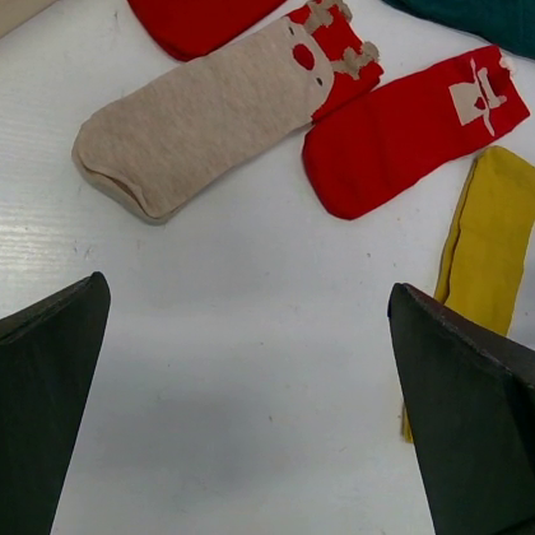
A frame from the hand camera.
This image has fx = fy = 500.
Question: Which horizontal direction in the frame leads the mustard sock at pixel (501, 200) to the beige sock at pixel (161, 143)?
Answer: left

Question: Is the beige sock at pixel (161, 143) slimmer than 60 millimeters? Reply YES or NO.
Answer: NO

